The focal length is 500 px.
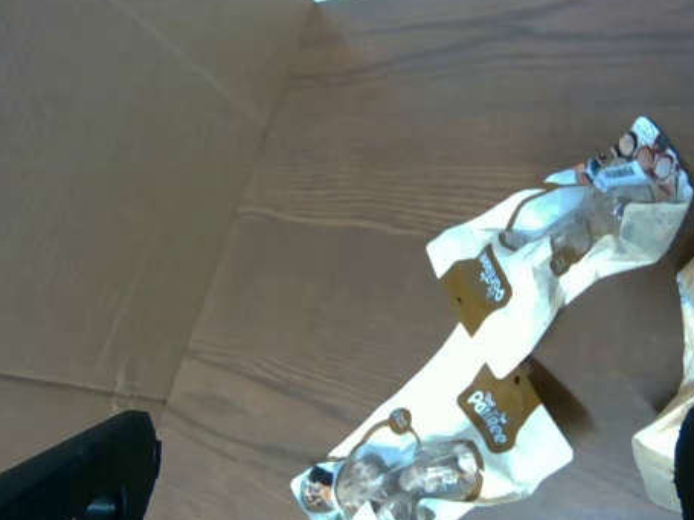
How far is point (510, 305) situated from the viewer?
38.6 cm

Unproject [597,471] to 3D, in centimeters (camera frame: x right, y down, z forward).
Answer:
(18.4, 15.6, 34.6)

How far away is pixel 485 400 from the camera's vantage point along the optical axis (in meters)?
0.403

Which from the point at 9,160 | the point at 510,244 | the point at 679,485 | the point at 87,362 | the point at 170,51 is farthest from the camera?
the point at 170,51

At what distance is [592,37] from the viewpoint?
1.561ft

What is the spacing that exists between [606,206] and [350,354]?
0.904ft

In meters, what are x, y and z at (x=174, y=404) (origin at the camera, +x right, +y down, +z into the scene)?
(-0.207, 0.176, 0.617)

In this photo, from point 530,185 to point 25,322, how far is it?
1.652 ft

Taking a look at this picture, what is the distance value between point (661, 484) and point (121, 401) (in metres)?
0.541

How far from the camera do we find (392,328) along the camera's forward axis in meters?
0.484

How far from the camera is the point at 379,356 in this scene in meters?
0.482

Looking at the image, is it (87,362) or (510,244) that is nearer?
(510,244)

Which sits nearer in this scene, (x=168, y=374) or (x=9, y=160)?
(x=9, y=160)

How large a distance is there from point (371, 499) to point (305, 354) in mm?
176

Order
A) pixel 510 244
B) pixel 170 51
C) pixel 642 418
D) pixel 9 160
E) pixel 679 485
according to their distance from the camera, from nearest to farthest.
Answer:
1. pixel 679 485
2. pixel 642 418
3. pixel 510 244
4. pixel 9 160
5. pixel 170 51

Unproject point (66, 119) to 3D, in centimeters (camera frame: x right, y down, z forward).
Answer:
(-27.7, -13.9, 51.8)

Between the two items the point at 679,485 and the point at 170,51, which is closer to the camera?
the point at 679,485

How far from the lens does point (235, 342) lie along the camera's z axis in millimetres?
596

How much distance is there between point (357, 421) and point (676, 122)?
391 millimetres

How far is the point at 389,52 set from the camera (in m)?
0.630

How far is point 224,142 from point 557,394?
500 millimetres

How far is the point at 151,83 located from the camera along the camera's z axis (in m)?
0.580

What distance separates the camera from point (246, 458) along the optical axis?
20.80 inches
